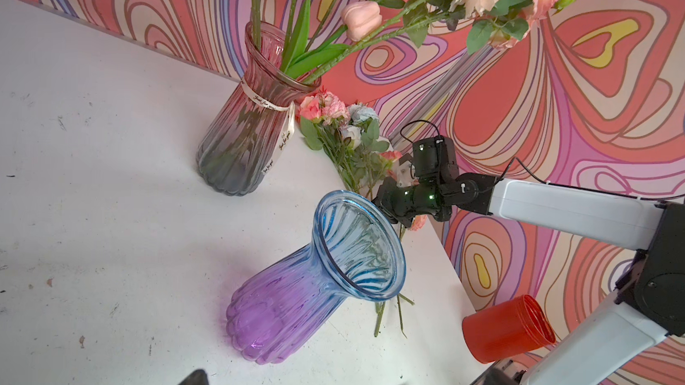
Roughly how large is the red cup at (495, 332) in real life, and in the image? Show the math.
Actual span ≈ 18.2 cm
Opposite edges: (465, 342), (545, 317)
Apparent span = √((545 − 465)² + (342 − 317)²) = 84 px
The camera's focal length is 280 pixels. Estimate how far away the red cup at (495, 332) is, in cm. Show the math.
Distance = focal length × actual span / apparent span = 280 × 18.2 / 84 = 60.7 cm
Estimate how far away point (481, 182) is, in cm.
43.4
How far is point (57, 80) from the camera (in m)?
0.370
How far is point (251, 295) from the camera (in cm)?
30.1
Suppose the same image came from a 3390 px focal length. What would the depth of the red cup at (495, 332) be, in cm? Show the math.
Distance = focal length × actual span / apparent span = 3390 × 18.2 / 84 = 734.5 cm
